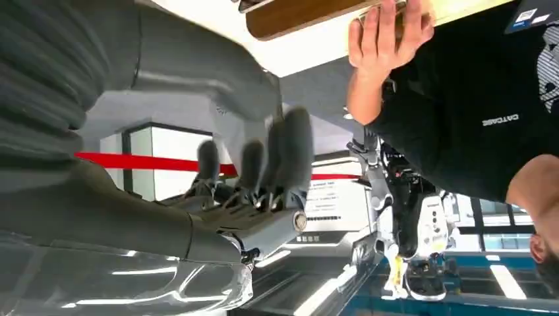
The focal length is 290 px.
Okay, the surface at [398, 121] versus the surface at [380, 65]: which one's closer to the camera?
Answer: I'd say the surface at [380, 65].
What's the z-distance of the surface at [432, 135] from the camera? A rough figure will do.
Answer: Close to 69 centimeters.
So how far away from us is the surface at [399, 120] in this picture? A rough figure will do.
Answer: That's 67 centimeters.
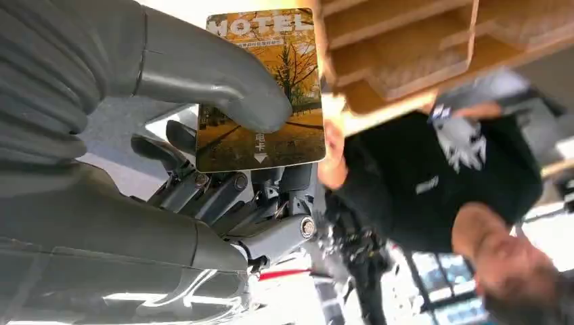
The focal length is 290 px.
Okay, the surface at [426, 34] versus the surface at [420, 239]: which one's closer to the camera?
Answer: I'd say the surface at [426, 34].
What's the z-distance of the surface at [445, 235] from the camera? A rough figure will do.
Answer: Close to 81 centimeters.
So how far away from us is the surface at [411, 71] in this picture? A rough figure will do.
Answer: That's 20 centimeters.
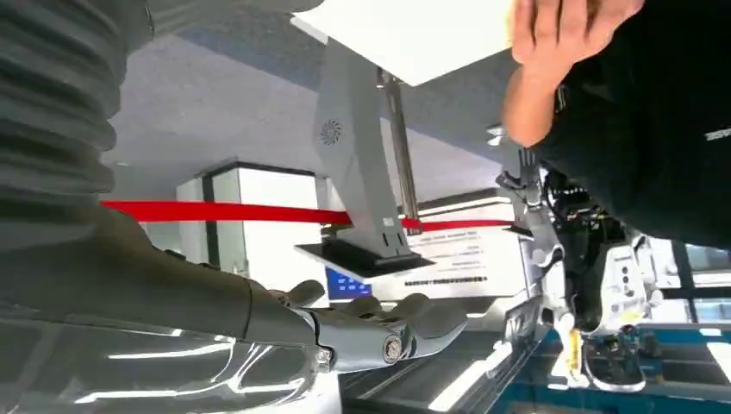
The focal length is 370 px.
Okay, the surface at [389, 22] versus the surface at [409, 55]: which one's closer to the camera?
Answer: I'd say the surface at [389, 22].
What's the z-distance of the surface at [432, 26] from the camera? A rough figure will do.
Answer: Close to 37 centimeters.
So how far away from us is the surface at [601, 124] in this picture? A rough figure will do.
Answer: That's 63 centimeters.
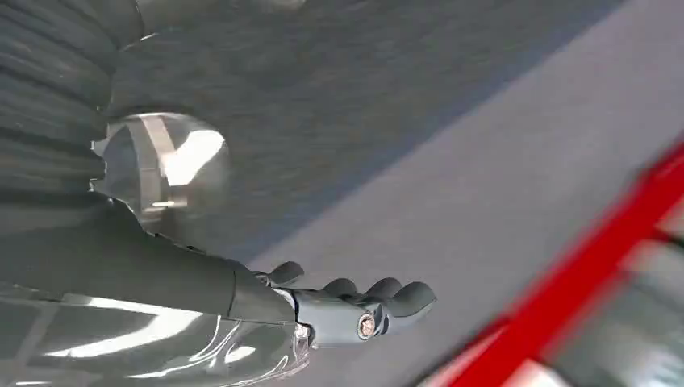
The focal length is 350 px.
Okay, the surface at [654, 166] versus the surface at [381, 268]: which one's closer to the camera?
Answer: I'd say the surface at [381, 268].
